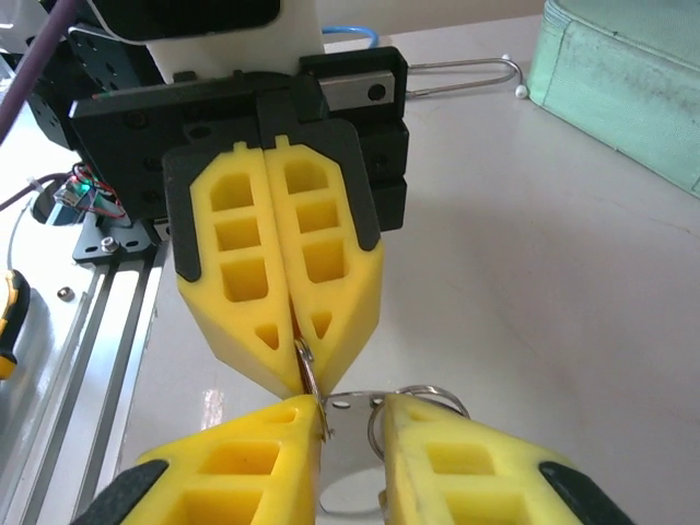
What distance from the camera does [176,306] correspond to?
32.1cm

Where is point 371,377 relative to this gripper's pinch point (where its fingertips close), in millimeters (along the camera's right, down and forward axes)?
(13, 39, 177)

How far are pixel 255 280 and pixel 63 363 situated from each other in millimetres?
269

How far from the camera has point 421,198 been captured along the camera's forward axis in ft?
1.22

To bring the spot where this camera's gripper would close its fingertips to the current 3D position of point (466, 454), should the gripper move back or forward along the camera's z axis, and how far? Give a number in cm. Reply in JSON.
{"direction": "back", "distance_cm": 2.2}

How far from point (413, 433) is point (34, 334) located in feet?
1.13

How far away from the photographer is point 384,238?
0.34 meters

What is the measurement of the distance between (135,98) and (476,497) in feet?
0.42

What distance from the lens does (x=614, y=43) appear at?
0.34 metres

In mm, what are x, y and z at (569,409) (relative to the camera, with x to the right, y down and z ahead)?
(128, 85, 247)

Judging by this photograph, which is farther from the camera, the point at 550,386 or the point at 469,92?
the point at 469,92

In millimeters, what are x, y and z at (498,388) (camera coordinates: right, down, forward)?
(91, 76, 258)

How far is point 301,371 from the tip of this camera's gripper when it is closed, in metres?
0.01

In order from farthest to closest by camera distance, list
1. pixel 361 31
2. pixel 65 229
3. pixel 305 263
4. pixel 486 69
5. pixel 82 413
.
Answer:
pixel 361 31 → pixel 486 69 → pixel 65 229 → pixel 82 413 → pixel 305 263

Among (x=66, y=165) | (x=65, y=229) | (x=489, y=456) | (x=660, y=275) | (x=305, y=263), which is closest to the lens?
(x=489, y=456)

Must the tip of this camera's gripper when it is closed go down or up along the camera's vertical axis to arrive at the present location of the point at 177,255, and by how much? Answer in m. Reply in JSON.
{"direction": "up", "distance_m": 0.035}

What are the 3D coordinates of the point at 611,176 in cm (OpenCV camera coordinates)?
(22.6, -7.3, 36.5)

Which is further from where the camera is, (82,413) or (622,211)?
(622,211)

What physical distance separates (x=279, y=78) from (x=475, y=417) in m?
0.21

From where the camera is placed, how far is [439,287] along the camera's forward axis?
0.31 meters

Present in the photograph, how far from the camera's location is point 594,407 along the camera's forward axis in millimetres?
246

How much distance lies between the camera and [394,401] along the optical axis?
84 millimetres

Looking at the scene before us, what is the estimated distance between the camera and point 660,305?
28.3 centimetres

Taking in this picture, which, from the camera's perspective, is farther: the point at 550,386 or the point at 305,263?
the point at 550,386

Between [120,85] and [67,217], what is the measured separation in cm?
24.1

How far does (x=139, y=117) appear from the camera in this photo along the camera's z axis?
0.12m
